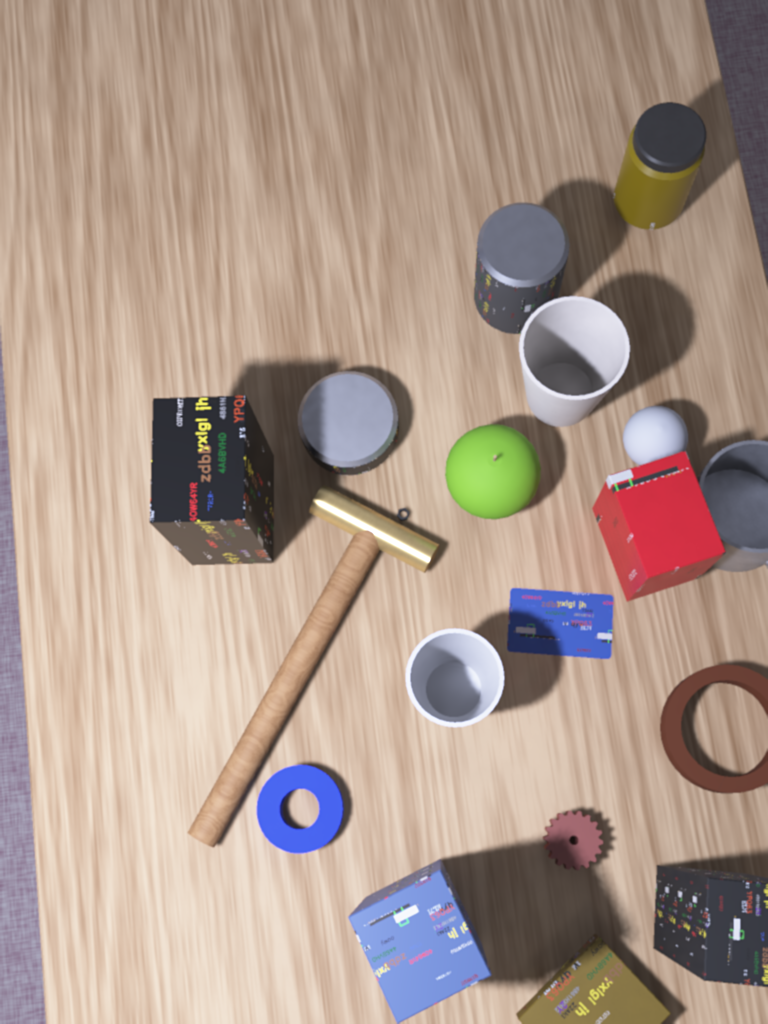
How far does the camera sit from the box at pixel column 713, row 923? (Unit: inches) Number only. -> 31.6
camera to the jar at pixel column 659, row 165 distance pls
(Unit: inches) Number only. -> 40.1
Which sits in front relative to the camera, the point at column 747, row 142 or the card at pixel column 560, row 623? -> card at pixel column 560, row 623
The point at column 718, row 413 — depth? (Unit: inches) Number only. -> 42.7
